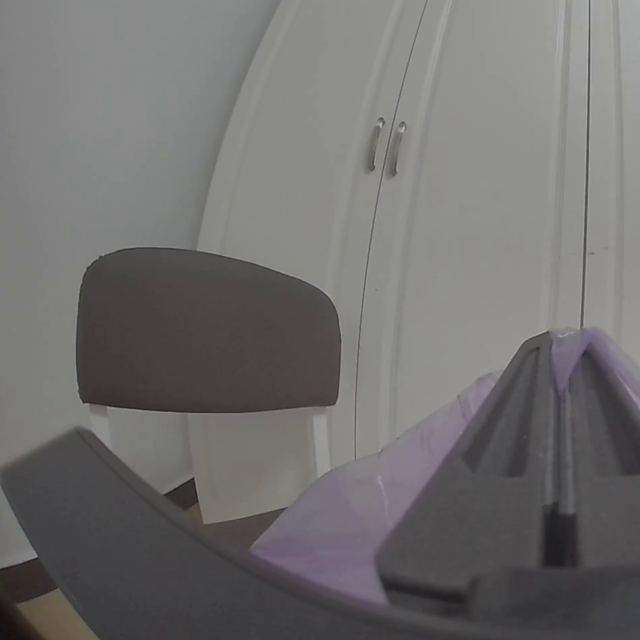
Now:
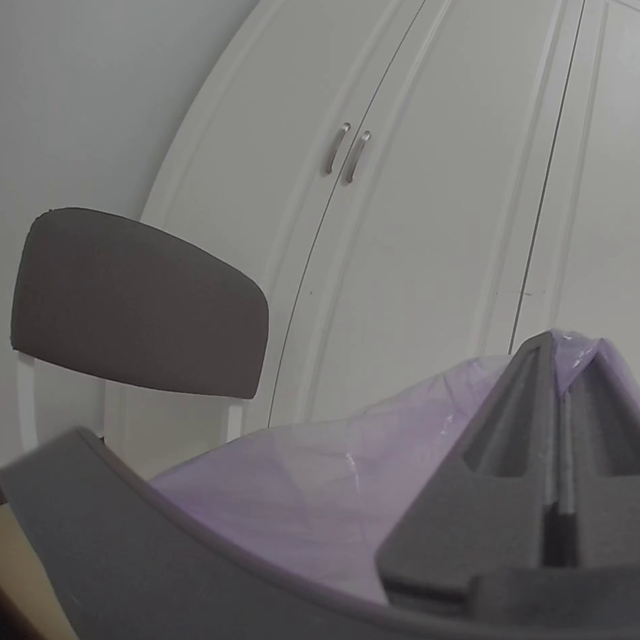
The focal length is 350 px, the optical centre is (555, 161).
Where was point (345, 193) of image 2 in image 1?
[392, 186]
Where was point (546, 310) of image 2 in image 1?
[611, 266]
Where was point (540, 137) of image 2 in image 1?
[574, 97]
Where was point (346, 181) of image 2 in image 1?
[390, 174]
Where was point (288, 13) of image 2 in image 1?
[301, 28]
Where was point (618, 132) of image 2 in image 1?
out of view
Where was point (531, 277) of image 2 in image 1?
[590, 236]
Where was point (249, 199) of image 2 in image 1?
[300, 212]
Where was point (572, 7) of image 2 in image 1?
out of view
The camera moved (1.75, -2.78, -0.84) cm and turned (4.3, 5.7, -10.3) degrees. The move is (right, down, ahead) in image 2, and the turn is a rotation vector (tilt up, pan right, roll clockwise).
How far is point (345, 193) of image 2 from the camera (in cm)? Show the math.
In image 1: (392, 186)
Lens distortion: too large to triangulate
Depth by eye ≈ 59.3 cm
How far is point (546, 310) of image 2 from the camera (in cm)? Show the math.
In image 1: (611, 266)
Lens distortion: too large to triangulate
Depth by eye ≈ 64.5 cm
